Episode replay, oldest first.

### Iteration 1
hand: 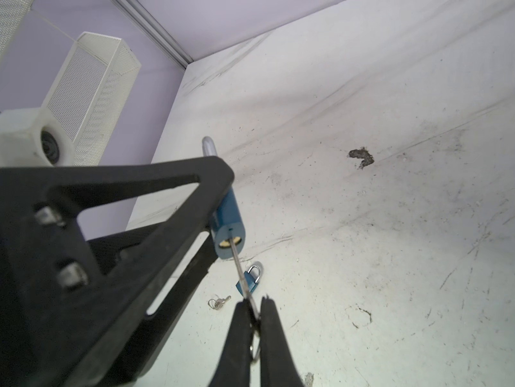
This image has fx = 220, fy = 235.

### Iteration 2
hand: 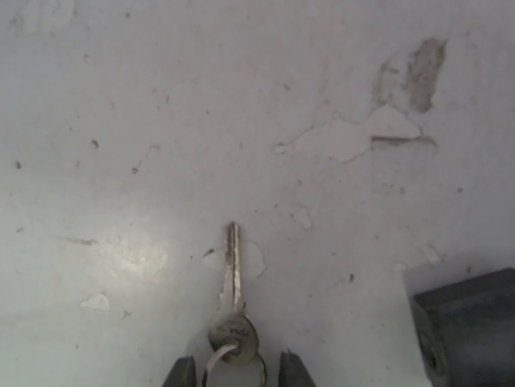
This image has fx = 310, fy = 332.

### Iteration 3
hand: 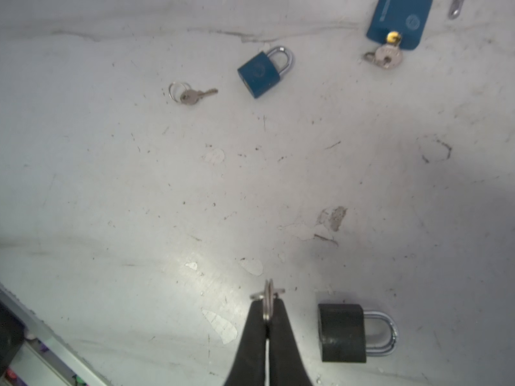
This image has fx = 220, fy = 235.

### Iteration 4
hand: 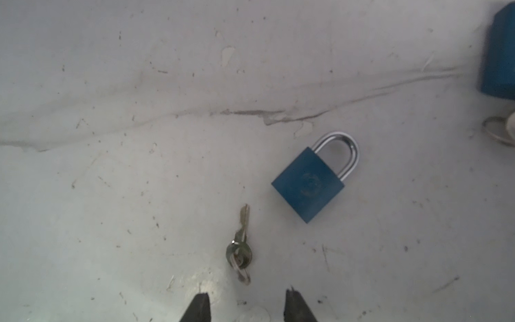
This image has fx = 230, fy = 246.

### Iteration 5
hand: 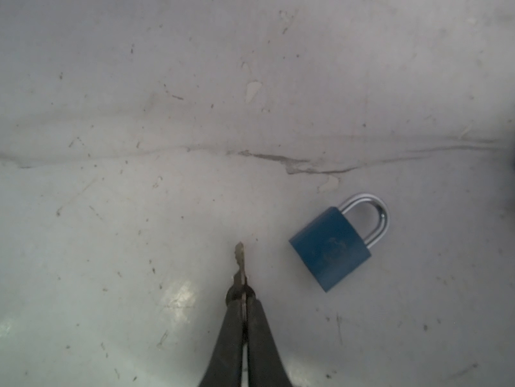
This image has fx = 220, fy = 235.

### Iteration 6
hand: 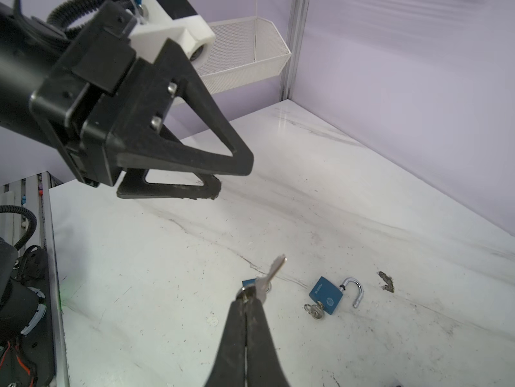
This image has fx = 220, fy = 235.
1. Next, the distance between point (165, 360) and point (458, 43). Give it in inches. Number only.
26.8
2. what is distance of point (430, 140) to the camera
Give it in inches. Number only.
20.0
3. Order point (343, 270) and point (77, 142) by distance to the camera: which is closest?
point (77, 142)
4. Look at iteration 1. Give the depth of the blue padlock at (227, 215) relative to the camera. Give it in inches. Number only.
3.7
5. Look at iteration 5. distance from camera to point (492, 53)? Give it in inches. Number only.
4.2
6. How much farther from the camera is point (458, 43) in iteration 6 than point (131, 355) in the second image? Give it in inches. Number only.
12.6
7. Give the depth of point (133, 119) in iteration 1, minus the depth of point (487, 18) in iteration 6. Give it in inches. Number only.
7.8
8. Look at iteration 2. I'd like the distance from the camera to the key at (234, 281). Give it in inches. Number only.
3.6
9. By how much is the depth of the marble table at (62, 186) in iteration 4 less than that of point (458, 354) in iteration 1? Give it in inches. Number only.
2.3
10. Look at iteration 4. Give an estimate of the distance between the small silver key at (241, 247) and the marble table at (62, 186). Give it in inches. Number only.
4.2
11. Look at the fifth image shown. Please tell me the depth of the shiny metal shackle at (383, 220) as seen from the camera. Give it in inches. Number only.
4.1
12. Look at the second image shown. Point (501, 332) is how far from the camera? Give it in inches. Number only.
3.3
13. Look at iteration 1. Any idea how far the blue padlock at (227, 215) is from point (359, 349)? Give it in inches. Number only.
8.5
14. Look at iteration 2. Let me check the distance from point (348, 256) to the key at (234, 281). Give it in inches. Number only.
1.4
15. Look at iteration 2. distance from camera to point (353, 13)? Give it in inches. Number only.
3.3
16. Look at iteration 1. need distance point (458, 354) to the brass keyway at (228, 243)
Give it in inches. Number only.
8.7
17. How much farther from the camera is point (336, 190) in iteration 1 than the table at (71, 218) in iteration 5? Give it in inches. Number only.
7.1
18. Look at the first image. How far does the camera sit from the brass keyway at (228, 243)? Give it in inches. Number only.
4.0
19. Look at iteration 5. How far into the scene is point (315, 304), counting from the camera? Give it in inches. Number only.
4.0
